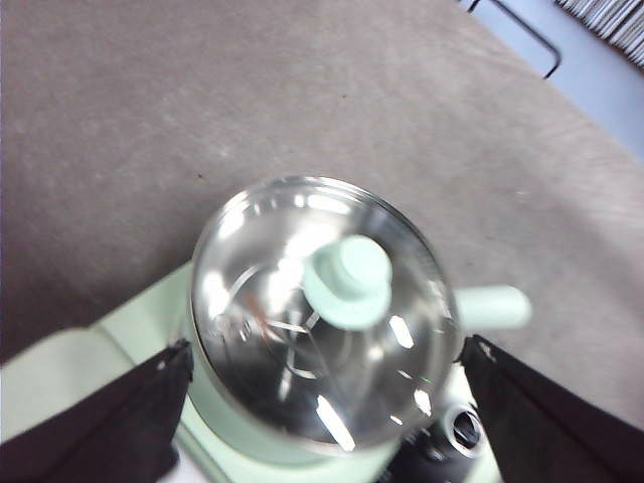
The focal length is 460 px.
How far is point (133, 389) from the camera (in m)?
0.094
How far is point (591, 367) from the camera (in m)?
0.486
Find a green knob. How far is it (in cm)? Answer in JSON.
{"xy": [347, 281], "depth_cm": 22.3}
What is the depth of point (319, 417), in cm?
23.3
